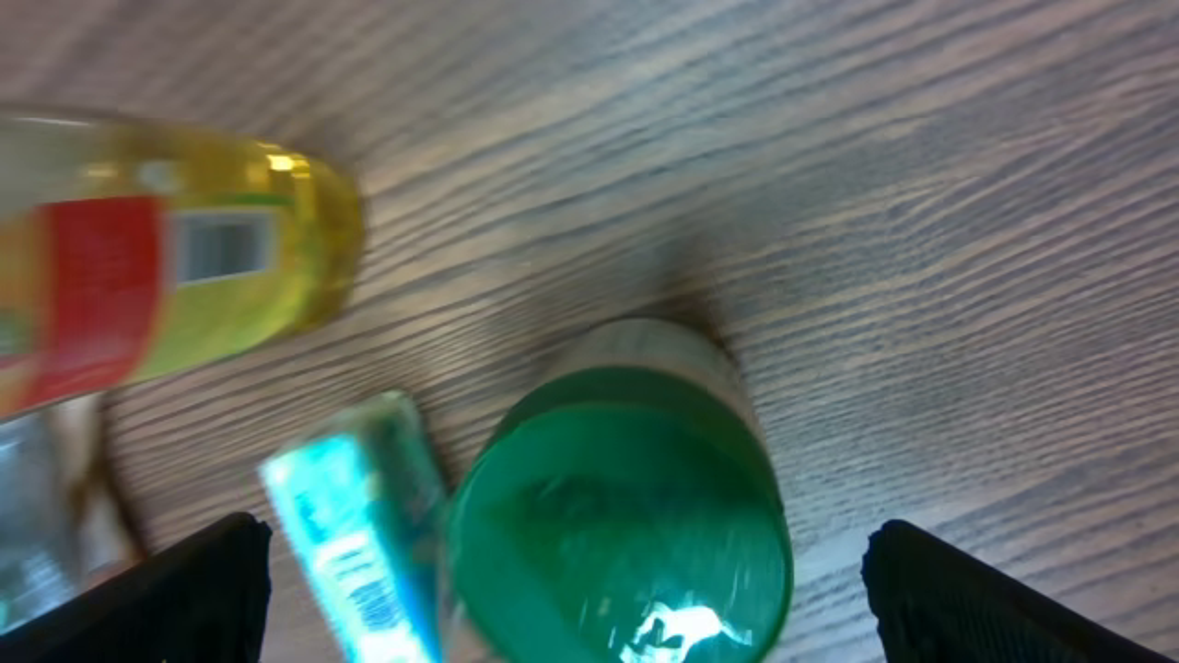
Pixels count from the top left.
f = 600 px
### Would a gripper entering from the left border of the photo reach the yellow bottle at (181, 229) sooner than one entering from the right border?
yes

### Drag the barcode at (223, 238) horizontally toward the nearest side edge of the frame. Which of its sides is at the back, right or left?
right

